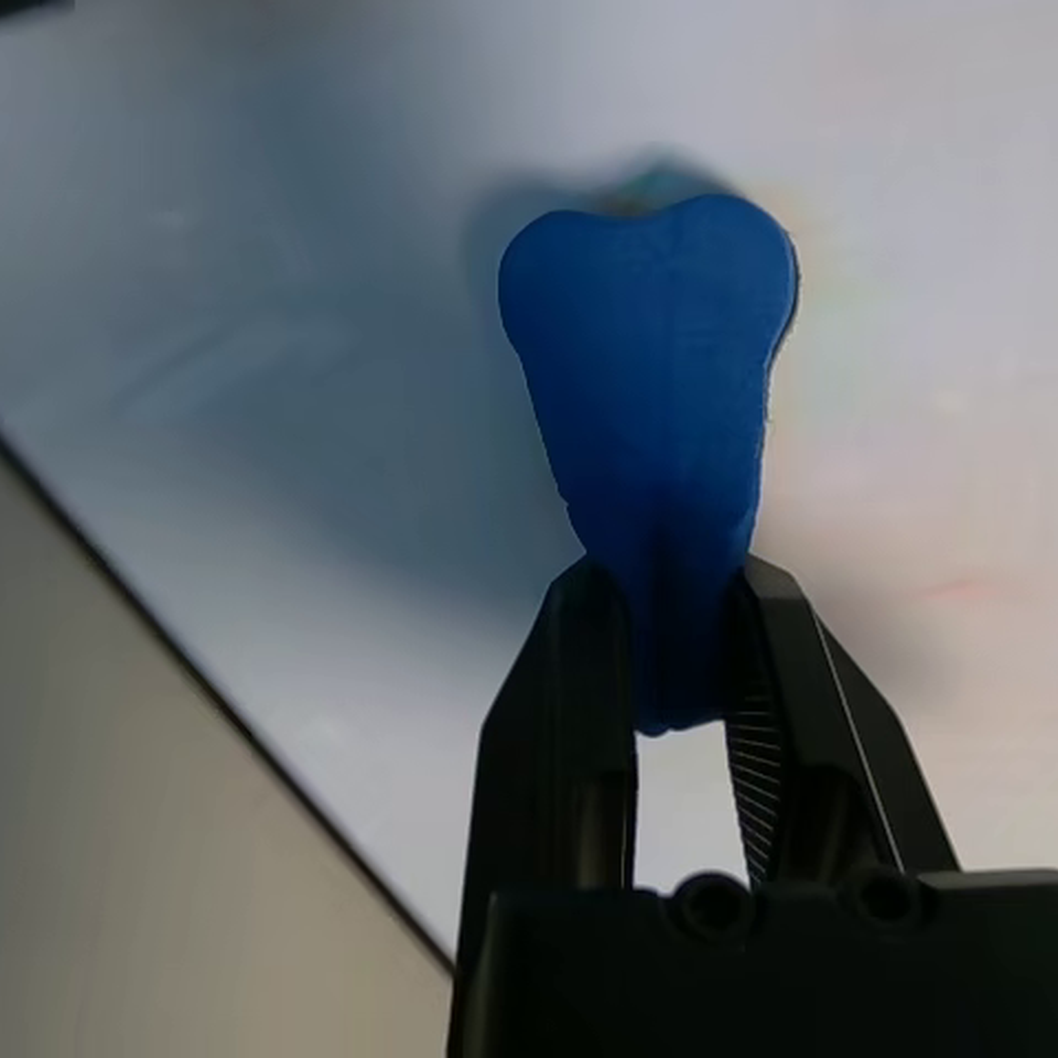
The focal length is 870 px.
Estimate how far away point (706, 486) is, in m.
0.12
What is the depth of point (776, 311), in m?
0.11
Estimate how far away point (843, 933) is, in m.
0.07
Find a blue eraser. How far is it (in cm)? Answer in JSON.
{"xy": [646, 320], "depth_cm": 11.0}
